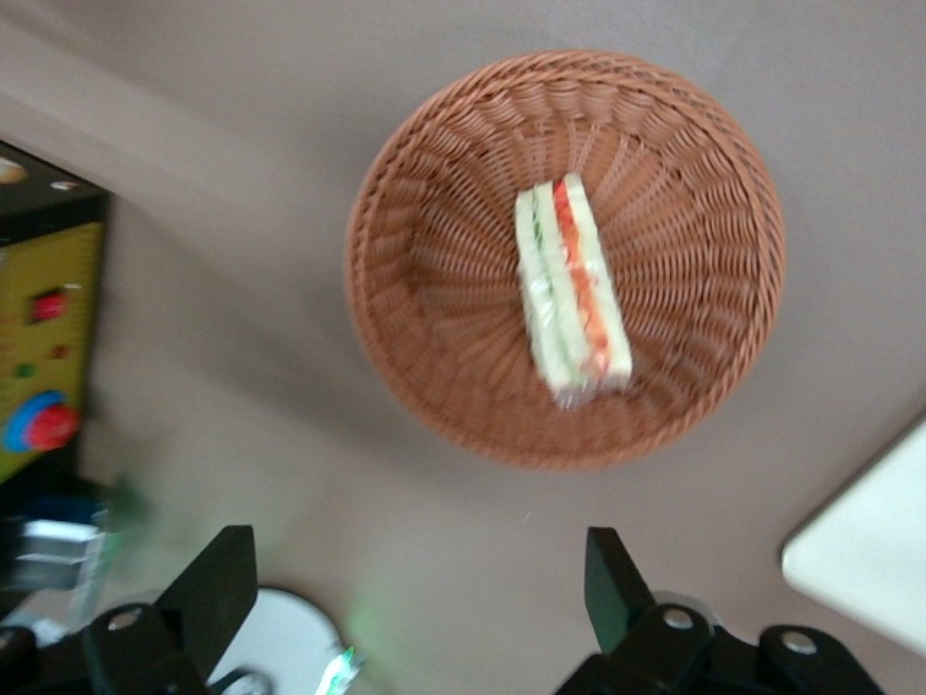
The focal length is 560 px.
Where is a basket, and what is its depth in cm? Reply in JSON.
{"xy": [434, 362], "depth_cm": 45.3}
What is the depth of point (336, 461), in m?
0.545
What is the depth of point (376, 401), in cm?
50.9
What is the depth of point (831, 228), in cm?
39.0
